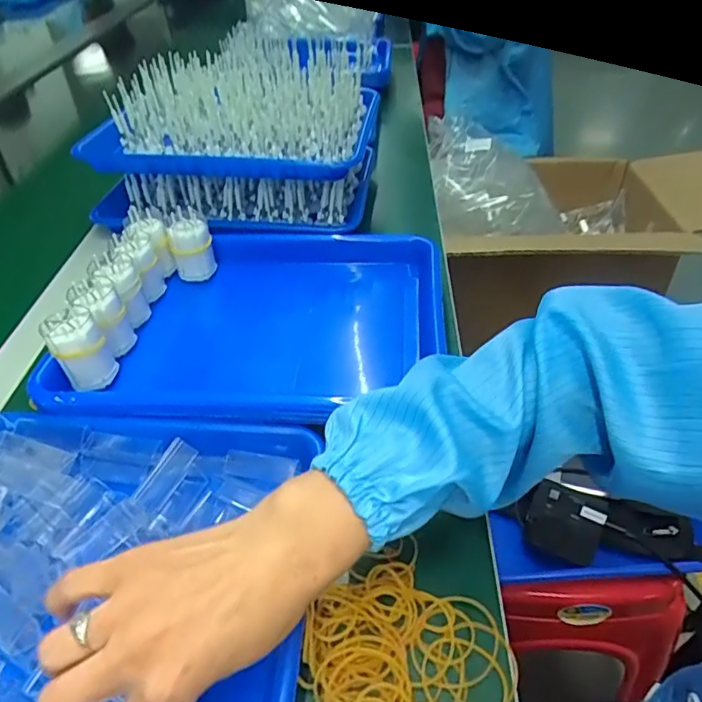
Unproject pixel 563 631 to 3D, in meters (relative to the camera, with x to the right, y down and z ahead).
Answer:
(0.243, 0.321, 0.648)

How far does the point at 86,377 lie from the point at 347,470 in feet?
0.909

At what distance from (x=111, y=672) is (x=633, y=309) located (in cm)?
31.6

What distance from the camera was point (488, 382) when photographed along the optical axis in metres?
0.316

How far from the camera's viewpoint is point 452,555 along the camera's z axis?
1.224ft

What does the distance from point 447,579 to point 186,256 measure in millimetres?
396

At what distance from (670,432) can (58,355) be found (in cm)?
41.9

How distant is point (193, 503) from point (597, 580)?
1.519 ft

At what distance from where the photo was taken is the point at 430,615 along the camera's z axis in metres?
0.338

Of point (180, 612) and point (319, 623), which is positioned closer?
point (180, 612)

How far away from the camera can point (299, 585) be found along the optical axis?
27.1cm

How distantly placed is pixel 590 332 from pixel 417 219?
512 mm

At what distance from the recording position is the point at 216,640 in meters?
0.255

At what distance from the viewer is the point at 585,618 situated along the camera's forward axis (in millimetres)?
633

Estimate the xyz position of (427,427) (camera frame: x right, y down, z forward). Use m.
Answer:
(0.039, 0.039, 0.287)

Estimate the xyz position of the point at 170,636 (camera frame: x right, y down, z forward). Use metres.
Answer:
(-0.080, 0.127, 0.251)

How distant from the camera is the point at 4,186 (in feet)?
6.475

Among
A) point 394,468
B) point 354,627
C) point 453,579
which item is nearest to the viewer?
point 394,468

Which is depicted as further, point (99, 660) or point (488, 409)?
point (488, 409)

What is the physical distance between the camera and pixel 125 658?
0.248m

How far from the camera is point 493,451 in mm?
302

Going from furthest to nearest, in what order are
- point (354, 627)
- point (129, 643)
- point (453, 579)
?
1. point (453, 579)
2. point (354, 627)
3. point (129, 643)

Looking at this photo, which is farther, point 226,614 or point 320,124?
point 320,124
